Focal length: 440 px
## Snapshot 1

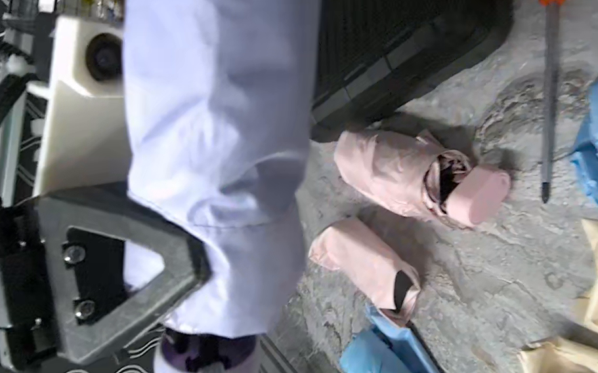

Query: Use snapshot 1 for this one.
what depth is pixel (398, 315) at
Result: Approximately 44.9 centimetres.
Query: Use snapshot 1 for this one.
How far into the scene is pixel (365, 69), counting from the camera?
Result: Approximately 44.1 centimetres.
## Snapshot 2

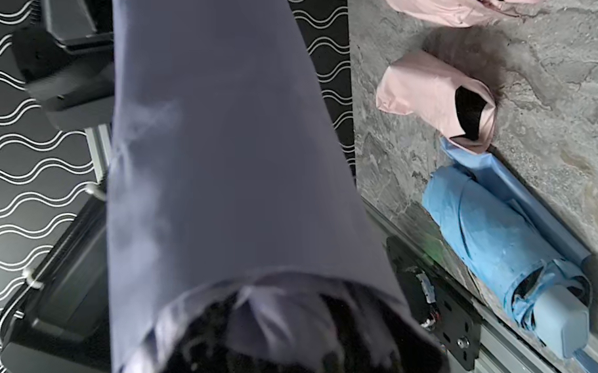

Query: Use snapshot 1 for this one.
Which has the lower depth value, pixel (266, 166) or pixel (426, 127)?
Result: Pixel (266, 166).
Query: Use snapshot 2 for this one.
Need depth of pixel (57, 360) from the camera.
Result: Approximately 38.3 centimetres.
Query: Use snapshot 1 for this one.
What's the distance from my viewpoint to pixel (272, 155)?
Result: Approximately 14.0 centimetres.
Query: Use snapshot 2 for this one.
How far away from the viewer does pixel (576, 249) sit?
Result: Approximately 31.1 centimetres.
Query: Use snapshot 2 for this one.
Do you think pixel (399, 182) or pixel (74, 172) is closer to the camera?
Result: Pixel (399, 182).
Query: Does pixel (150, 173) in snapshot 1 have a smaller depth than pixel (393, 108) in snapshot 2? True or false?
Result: True.
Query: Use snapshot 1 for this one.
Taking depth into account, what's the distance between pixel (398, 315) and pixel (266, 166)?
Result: Approximately 35.3 centimetres.
